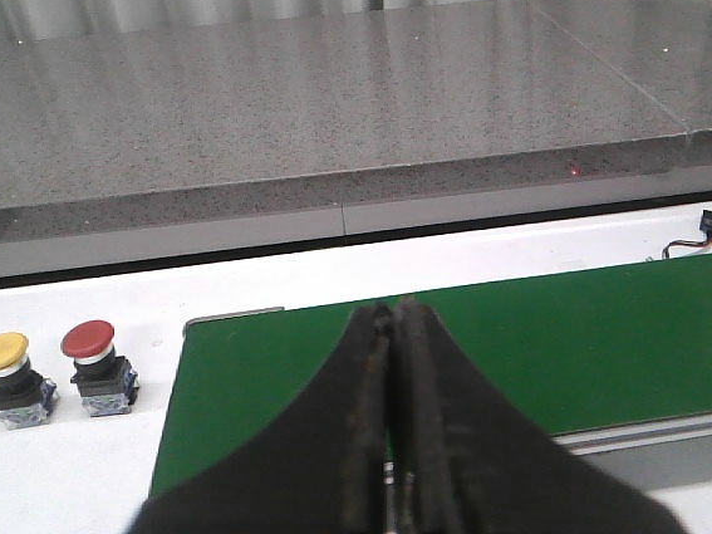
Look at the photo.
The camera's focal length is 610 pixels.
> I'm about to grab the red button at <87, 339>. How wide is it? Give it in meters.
0.037m
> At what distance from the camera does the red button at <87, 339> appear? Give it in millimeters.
470mm
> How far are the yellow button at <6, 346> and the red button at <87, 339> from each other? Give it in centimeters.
6.1cm
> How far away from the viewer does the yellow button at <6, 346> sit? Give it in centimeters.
47.0cm
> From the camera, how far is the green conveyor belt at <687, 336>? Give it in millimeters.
438mm
